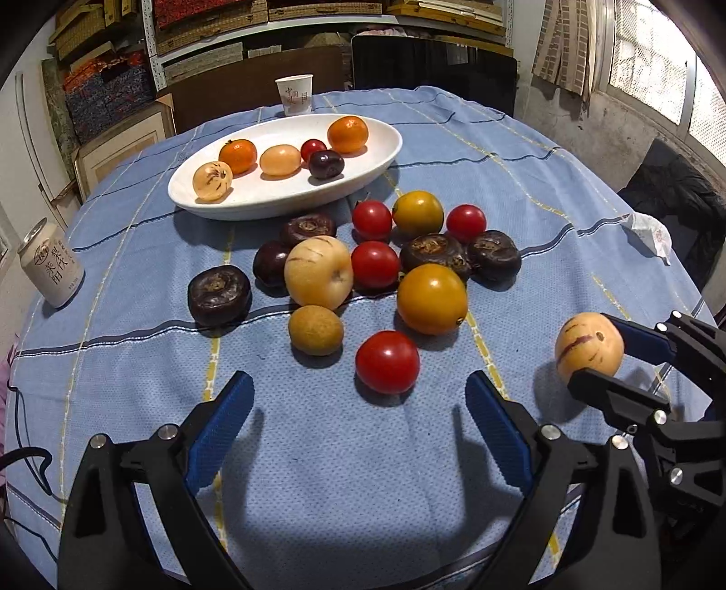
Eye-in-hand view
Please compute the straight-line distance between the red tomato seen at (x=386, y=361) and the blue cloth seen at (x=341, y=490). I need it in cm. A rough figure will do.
6

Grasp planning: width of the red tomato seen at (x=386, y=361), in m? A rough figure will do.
0.03

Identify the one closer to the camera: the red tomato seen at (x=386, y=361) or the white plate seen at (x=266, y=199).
red tomato

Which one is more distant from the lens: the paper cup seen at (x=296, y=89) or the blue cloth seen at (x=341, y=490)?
paper cup

